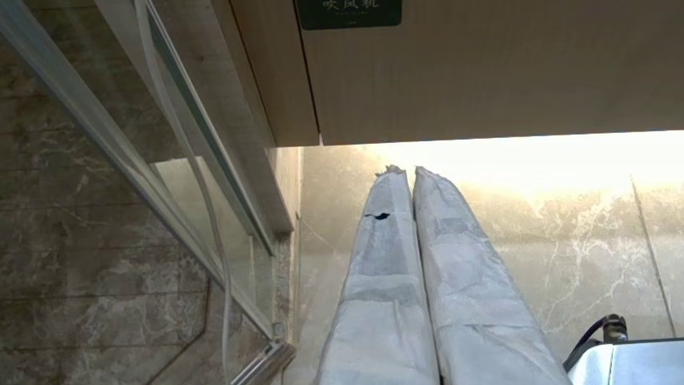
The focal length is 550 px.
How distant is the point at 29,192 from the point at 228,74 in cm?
55.7

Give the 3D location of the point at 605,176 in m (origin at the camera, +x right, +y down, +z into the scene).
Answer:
(0.460, -0.028, 0.918)

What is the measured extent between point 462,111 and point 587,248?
1.210ft

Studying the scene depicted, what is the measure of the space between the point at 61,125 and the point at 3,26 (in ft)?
2.414

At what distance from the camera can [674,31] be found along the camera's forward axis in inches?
21.79

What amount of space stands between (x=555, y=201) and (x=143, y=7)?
754 mm

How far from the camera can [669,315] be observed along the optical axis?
794 millimetres

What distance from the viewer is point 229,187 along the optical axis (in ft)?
1.996

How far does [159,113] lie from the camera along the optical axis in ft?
1.279

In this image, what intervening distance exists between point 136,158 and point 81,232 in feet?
1.869

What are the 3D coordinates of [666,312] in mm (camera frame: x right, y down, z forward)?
(500, 186, 797)

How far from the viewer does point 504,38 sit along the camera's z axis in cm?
55.6

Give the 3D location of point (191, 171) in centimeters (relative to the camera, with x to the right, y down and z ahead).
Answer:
(-12.5, -1.7, 44.8)

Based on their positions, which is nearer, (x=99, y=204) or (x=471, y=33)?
(x=471, y=33)

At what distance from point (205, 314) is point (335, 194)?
285mm

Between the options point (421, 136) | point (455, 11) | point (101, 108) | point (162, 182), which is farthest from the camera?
point (421, 136)

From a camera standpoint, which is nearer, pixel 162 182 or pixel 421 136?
pixel 162 182

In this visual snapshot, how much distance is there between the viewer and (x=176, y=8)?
1.432 feet

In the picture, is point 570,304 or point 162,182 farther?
point 570,304

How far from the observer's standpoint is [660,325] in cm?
78.9

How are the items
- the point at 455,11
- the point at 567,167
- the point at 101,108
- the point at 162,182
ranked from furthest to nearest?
the point at 567,167 > the point at 455,11 > the point at 162,182 > the point at 101,108

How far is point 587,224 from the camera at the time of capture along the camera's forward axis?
0.874 meters

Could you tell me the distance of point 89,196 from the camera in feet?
2.878
